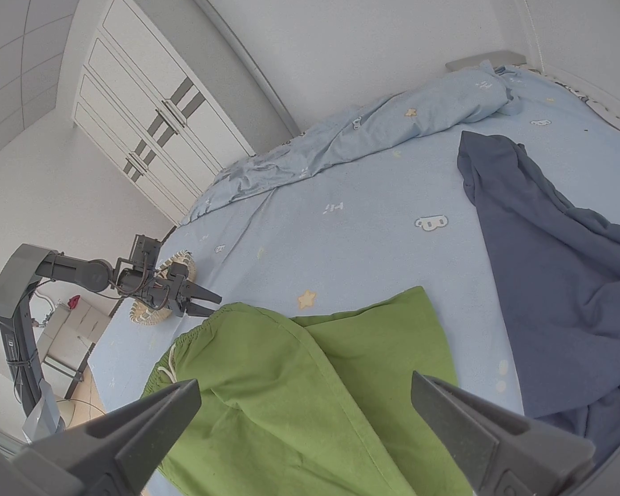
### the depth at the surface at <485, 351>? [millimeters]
That's 190 millimeters.

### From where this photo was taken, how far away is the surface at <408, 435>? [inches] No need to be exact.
Maybe 7 inches.

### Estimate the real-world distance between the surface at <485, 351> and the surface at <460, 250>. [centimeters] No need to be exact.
Roughly 15 centimeters in a straight line.

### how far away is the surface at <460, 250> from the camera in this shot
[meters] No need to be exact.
It's about 0.29 meters away.

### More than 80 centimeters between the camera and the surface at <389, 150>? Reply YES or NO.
NO

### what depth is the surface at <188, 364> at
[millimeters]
Close to 340 millimeters.

